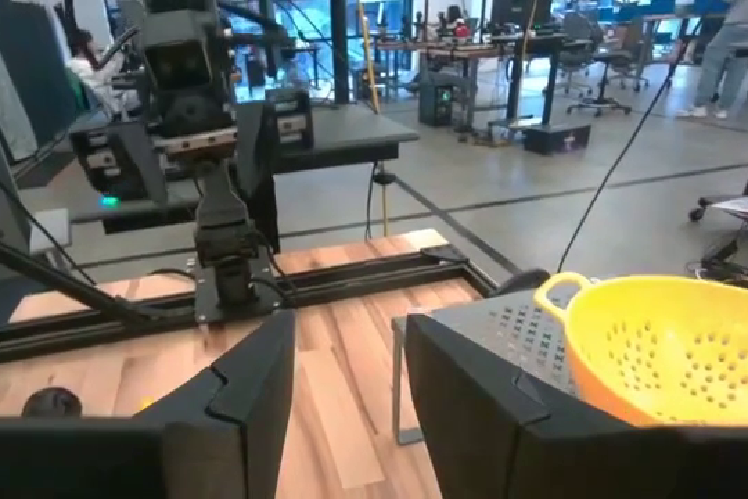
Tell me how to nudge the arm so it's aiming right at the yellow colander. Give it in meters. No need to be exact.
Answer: Right by 0.22m, down by 0.10m.
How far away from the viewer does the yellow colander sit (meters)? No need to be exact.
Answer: Around 0.30m.
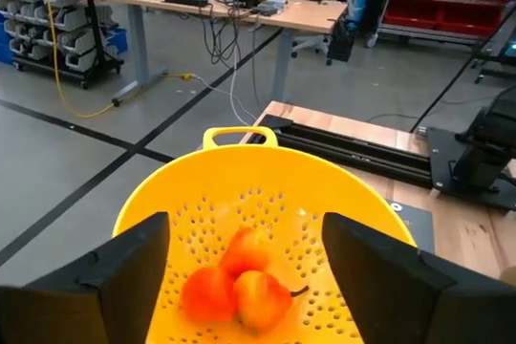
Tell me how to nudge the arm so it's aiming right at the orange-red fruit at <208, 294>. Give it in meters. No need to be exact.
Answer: Left by 0.02m, down by 0.07m.
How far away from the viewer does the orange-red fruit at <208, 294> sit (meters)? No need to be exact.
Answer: Around 0.18m.
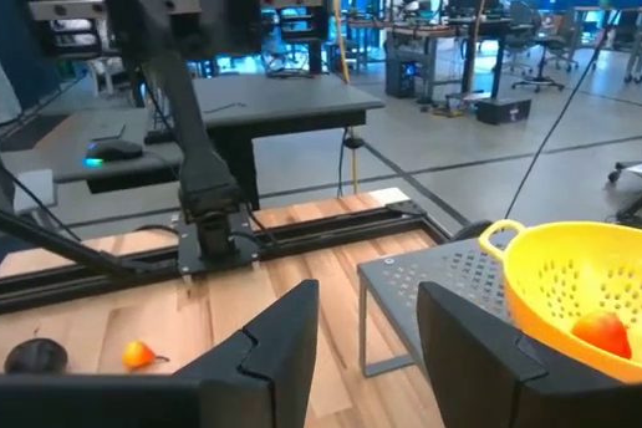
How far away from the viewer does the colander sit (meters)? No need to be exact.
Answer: Around 0.32m.
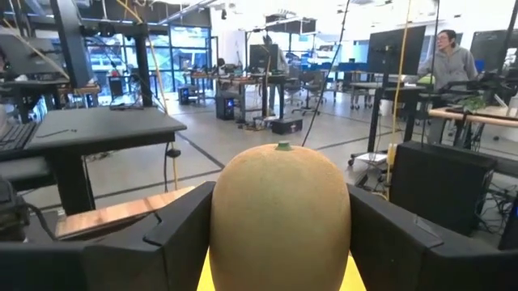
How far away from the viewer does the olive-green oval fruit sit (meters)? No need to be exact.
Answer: Around 0.08m.
